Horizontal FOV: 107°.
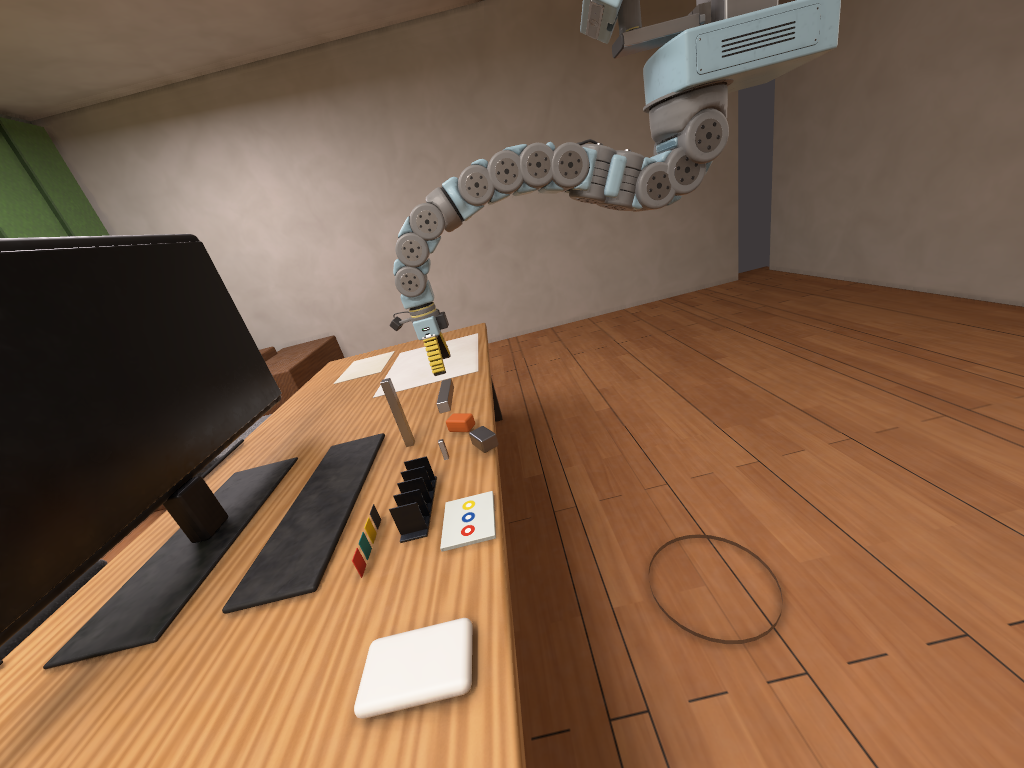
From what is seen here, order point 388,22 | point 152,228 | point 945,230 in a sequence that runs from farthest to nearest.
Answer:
point 152,228 → point 388,22 → point 945,230

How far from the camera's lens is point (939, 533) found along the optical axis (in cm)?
140.7

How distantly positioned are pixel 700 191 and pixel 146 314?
5.189m

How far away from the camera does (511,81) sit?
3977 mm

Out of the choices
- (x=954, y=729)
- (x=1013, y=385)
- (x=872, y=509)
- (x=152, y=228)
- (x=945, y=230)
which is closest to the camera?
(x=954, y=729)

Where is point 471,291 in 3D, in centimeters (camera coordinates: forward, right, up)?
(475.2, -50.3, 115.0)

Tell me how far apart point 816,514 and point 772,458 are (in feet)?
1.283

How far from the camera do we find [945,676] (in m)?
1.051

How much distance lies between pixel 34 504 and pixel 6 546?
0.082 metres

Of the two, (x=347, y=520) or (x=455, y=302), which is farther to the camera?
(x=455, y=302)

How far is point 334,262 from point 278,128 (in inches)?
54.04

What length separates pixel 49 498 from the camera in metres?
0.781

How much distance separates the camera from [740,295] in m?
4.393

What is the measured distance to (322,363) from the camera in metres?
4.321

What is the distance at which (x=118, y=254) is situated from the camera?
3.475 ft

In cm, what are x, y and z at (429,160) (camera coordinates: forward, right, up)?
(418.4, -90.3, 244.6)

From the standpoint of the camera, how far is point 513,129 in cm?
413.9

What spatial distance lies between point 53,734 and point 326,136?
15.679ft

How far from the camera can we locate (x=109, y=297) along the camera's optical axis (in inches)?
39.55

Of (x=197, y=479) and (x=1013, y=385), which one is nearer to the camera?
(x=197, y=479)

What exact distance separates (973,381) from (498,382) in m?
3.133

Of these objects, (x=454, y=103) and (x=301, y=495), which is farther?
(x=454, y=103)

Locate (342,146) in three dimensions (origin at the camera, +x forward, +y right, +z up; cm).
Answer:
(406.9, -180.4, 252.8)
